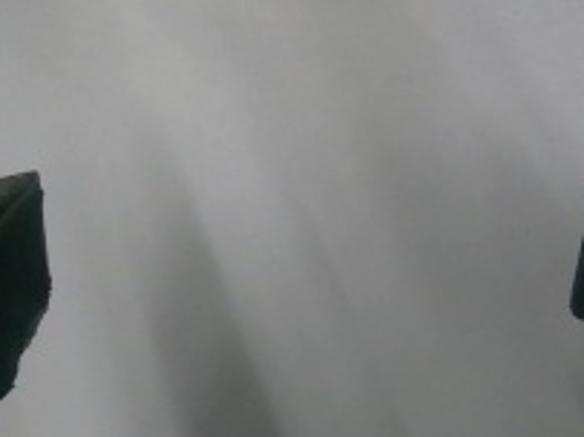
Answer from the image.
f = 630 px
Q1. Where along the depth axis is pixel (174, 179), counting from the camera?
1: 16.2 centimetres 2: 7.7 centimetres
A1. 1: 16.2 centimetres

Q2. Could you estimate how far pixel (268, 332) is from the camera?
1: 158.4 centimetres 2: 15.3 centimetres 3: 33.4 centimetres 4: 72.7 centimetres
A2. 2: 15.3 centimetres

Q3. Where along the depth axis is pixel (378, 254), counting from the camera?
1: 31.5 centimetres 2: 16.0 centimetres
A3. 2: 16.0 centimetres

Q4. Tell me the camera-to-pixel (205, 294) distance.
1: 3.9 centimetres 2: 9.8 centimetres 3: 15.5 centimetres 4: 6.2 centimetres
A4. 3: 15.5 centimetres

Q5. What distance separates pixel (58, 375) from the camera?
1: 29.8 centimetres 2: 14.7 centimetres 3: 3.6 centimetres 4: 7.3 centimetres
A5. 2: 14.7 centimetres

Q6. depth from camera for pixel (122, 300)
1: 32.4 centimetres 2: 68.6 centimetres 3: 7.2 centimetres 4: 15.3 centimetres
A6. 4: 15.3 centimetres

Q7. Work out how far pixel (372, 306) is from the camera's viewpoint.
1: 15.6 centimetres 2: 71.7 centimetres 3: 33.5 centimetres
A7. 1: 15.6 centimetres

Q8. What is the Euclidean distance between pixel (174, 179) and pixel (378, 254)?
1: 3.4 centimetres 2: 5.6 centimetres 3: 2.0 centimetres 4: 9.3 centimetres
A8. 2: 5.6 centimetres

